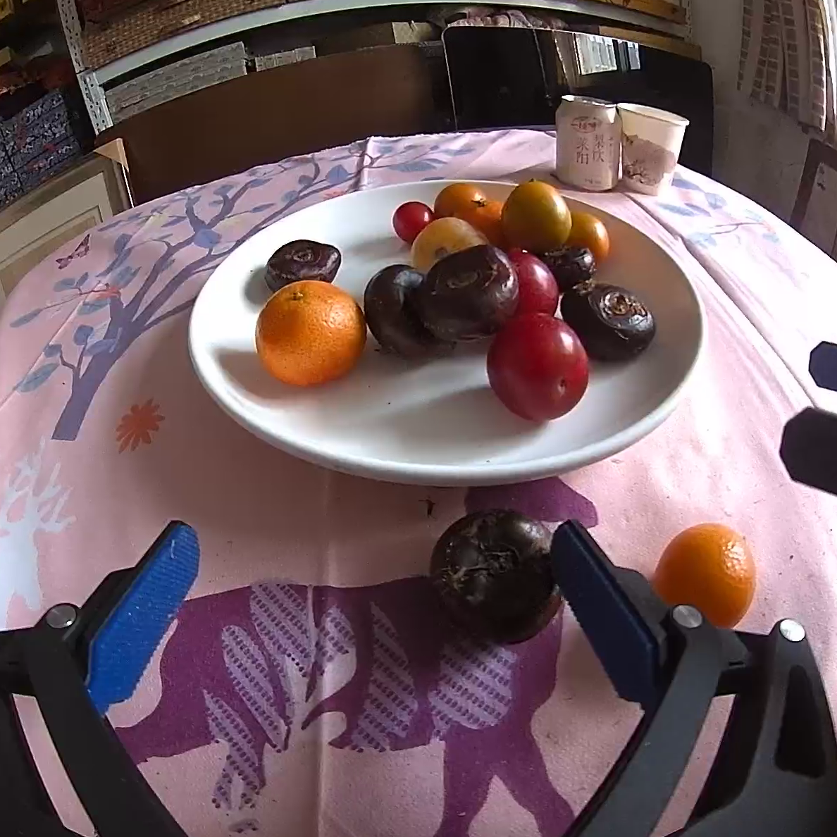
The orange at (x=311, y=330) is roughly 4.5 cm across.
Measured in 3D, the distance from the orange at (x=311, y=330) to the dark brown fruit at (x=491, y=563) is 10.6 cm.
